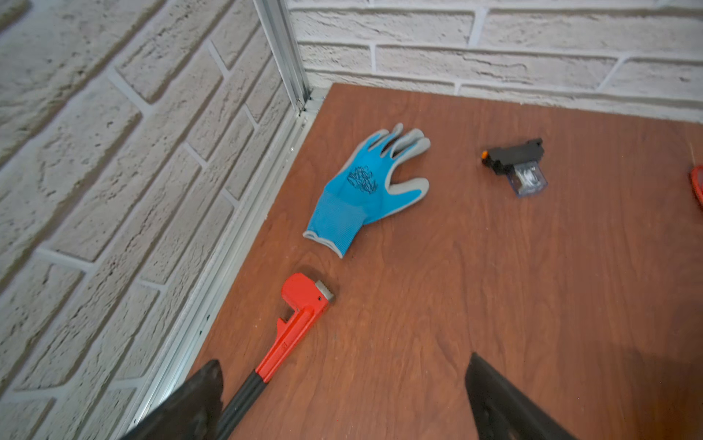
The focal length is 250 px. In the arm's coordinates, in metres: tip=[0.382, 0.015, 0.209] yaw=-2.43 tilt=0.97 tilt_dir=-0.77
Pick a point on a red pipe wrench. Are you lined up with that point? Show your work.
Red pipe wrench: at (296, 316)
Going straight down, the gripper lands at: (370, 366)
Gap right in the image ~ -0.082 m
Gap up in the image ~ 0.047 m
Image right, in the arm's axes = (cos(yaw), sin(yaw)) = (cos(-2.43), sin(-2.43)) = (-0.757, -0.653)
Image up, in the arm's axes = (-sin(yaw), cos(yaw)) = (0.653, -0.757)
Move = gap right * image right + gap up * image up = -0.082 * (-0.757, -0.653) + 0.047 * (0.653, -0.757) = (0.093, 0.018) m
Target = tip + move = (0.382, 0.015) + (0.093, 0.018) = (0.475, 0.033) m
Length of the move = sqrt(0.093**2 + 0.018**2) = 0.095 m
Lined up (within 0.02 m)? 0.095 >= 0.02, so no
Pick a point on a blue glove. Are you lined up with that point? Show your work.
Blue glove: at (364, 190)
Going straight down, the gripper lands at: (370, 366)
Gap right in the image ~ 0.002 m
Gap up in the image ~ 0.207 m
Image right, in the arm's axes = (cos(yaw), sin(yaw)) = (cos(-2.43), sin(-2.43)) = (-0.757, -0.653)
Image up, in the arm's axes = (-sin(yaw), cos(yaw)) = (0.653, -0.757)
Move = gap right * image right + gap up * image up = 0.002 * (-0.757, -0.653) + 0.207 * (0.653, -0.757) = (0.134, -0.158) m
Target = tip + move = (0.382, 0.015) + (0.134, -0.158) = (0.516, -0.143) m
Length of the move = sqrt(0.134**2 + (-0.158)**2) = 0.207 m
Lined up (within 0.02 m)? 0.207 >= 0.02, so no
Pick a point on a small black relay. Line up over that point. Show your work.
Small black relay: at (514, 160)
Going straight down, the gripper lands at: (370, 366)
Gap right in the image ~ 0.203 m
Gap up in the image ~ 0.226 m
Image right, in the arm's axes = (cos(yaw), sin(yaw)) = (cos(-2.43), sin(-2.43)) = (-0.757, -0.653)
Image up, in the arm's axes = (-sin(yaw), cos(yaw)) = (0.653, -0.757)
Move = gap right * image right + gap up * image up = 0.203 * (-0.757, -0.653) + 0.226 * (0.653, -0.757) = (-0.006, -0.304) m
Target = tip + move = (0.382, 0.015) + (-0.006, -0.304) = (0.376, -0.289) m
Length of the move = sqrt((-0.006)**2 + (-0.304)**2) = 0.304 m
Lined up to begin with (within 0.02 m)? 0.304 >= 0.02, so no
